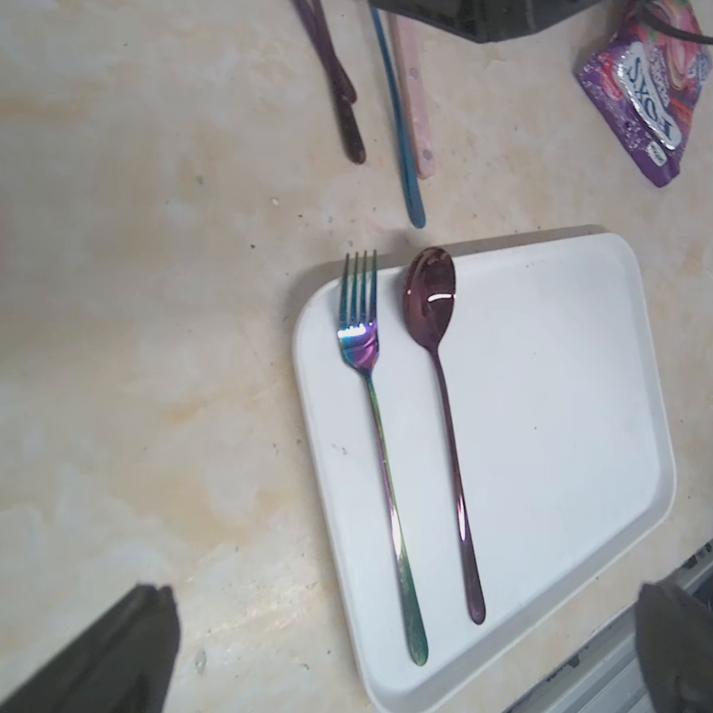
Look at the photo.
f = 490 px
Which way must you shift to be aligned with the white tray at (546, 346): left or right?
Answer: From what I can see, right.
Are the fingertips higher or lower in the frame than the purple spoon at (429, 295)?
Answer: The fingertips are lower in the frame.
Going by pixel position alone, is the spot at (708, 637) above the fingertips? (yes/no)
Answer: No.
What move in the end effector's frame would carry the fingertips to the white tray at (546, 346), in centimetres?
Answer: The hand-frame displacement from the fingertips to the white tray at (546, 346) is 11.4 cm to the right, 8.9 cm down and 23.1 cm forward.
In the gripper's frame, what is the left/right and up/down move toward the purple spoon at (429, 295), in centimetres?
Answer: The sideways and vertical offset from the gripper's axis to the purple spoon at (429, 295) is 2.6 cm to the right and 2.8 cm down.
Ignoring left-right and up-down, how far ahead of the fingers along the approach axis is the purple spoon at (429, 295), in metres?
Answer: Estimated 0.180 m.
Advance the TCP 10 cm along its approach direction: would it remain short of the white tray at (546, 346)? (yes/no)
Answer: yes
